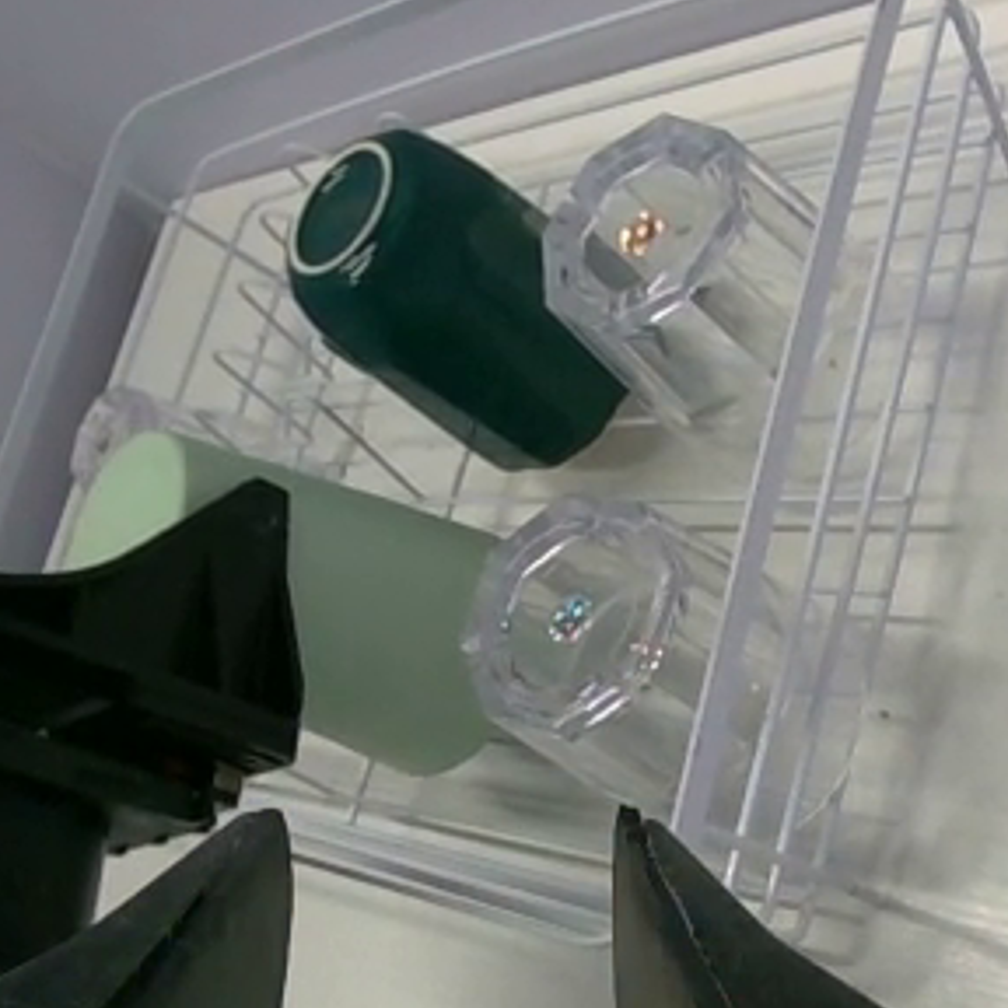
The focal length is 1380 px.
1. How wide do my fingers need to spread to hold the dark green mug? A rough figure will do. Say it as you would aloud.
Seven centimetres
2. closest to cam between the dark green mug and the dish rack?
The dish rack
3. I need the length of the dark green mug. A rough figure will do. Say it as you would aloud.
Twelve centimetres
